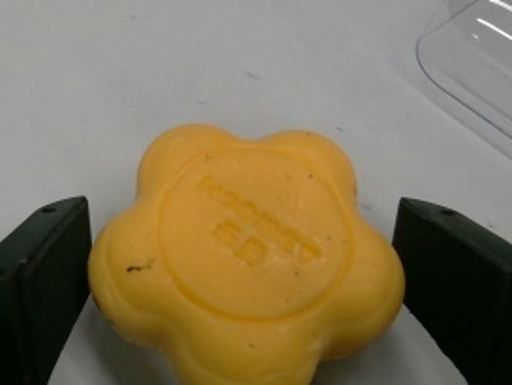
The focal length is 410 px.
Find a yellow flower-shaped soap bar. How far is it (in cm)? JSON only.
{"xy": [246, 273], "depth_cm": 7.5}
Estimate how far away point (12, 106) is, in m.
0.136
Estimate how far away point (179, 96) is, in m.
0.140
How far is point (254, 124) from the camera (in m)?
0.135
